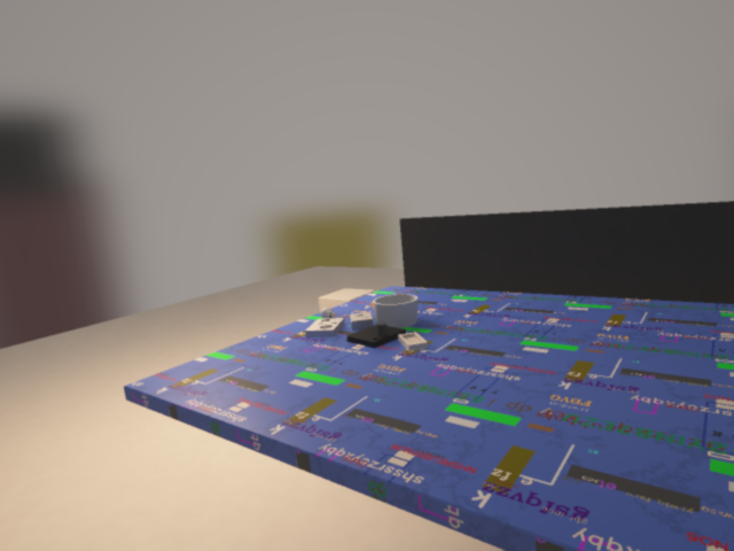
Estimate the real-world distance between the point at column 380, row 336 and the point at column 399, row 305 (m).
0.11 metres
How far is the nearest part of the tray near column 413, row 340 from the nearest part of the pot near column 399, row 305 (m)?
0.08 metres
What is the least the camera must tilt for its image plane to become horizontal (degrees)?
80°
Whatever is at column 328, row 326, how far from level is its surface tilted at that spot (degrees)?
2°
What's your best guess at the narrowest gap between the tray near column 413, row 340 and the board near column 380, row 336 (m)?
0.01 metres
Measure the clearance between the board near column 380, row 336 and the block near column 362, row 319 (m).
0.02 metres
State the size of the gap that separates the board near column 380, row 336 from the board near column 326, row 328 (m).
0.05 metres
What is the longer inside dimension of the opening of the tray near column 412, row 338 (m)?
0.06 metres
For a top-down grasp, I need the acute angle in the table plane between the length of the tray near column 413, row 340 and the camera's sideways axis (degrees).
78°
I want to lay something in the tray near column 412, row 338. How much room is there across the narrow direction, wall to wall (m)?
0.03 metres
